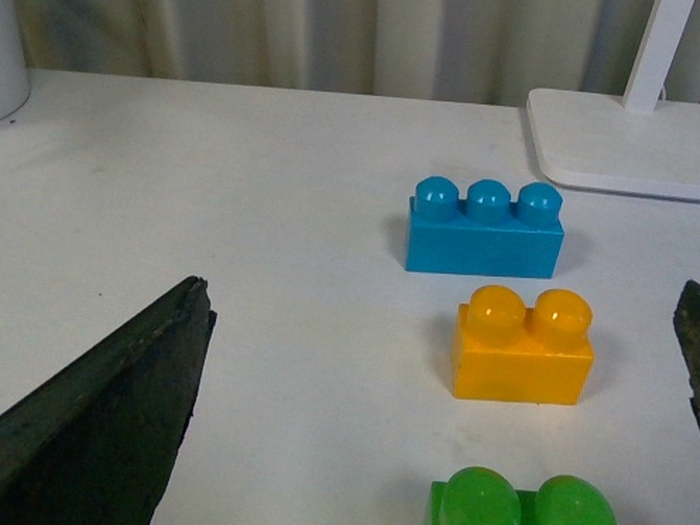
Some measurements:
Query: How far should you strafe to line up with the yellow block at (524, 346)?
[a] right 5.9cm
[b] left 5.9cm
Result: a
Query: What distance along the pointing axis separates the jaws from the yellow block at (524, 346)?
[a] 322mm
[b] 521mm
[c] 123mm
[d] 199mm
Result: c
